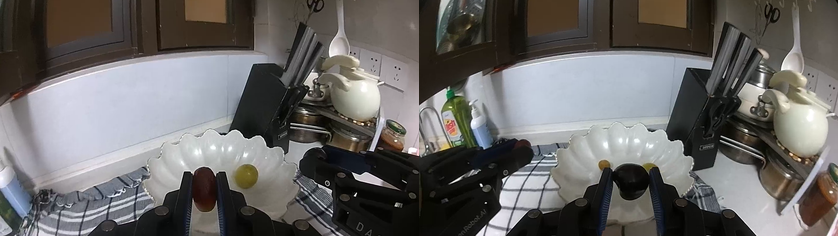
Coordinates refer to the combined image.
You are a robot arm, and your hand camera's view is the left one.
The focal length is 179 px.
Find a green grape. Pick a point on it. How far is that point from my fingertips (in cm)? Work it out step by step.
Where the fingertips would meet: pixel (204, 177), depth ≈ 13.1 cm
Green grape: pixel (246, 176), depth ≈ 33.7 cm
Forward = object depth − fingertip depth = 33.7 − 13.1 = 20.6 cm
Right of the fingertips ≈ 8.4 cm
Down from the fingertips ≈ 5.4 cm
Straight-line distance = √(forward² + right² + down²) = √(20.6² + 8.4² + 5.4²) = 22.9 cm
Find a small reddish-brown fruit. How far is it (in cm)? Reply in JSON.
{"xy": [204, 189], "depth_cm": 11.2}
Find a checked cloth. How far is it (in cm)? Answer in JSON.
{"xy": [69, 212], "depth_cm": 27.1}
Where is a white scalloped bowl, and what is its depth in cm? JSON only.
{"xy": [177, 154], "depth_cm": 40.3}
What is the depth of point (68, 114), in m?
0.29
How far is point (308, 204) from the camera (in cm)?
30.0
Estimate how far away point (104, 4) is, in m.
0.34
